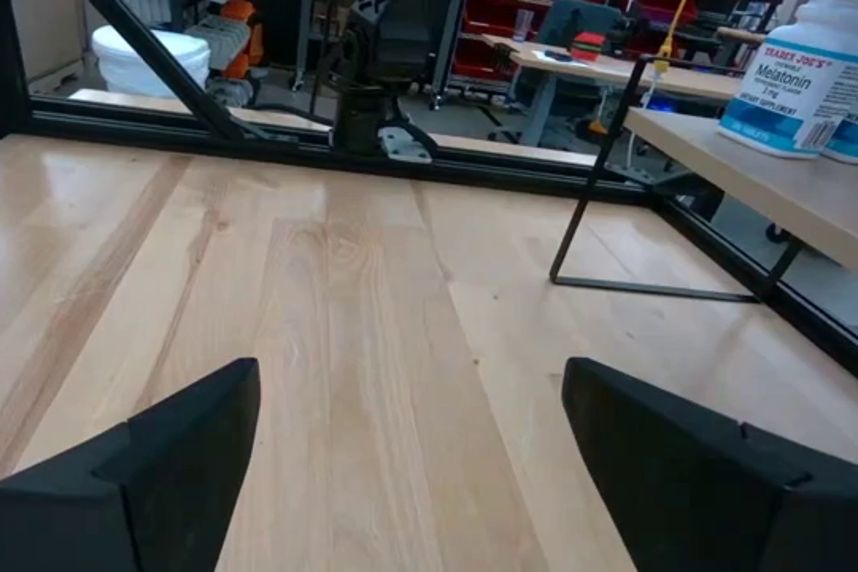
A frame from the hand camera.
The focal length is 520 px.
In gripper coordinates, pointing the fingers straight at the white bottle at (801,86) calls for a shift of 229 millimeters right and 61 millimeters up.
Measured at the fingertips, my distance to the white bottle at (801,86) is 311 millimeters.
